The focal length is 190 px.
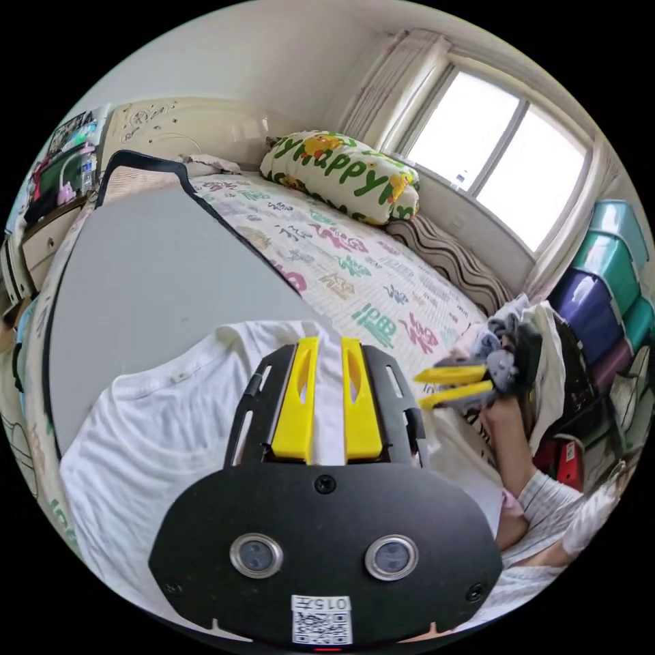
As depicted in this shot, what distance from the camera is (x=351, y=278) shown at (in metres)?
0.527

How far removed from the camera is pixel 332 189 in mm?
1023

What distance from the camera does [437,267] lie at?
1105 mm

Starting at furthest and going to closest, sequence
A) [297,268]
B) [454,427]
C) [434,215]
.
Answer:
[434,215], [297,268], [454,427]

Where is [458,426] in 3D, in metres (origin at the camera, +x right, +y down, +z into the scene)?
(0.281, 0.201, 0.332)

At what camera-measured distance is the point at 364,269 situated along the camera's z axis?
0.602 metres

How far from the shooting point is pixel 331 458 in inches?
8.06

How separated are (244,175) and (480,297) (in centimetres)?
185.5

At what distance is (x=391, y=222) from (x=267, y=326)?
129.2 centimetres

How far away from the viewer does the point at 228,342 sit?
24.5cm

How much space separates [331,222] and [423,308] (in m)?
0.590

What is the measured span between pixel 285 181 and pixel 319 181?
28.9 cm

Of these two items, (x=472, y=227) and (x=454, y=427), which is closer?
(x=454, y=427)

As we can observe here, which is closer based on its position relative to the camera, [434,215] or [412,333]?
[412,333]

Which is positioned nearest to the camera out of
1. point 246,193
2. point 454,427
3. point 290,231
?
point 454,427

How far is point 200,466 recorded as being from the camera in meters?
0.144

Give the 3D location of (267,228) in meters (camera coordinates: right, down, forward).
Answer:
(-0.206, -0.354, 0.568)

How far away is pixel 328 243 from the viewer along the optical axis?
63.8cm

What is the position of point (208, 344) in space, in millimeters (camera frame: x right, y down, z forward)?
(-166, 15, 233)

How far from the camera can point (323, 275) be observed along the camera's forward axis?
0.487m

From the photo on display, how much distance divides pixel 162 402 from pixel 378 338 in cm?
39.5

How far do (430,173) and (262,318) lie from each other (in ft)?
6.067

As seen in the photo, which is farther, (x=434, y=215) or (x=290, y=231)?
(x=434, y=215)
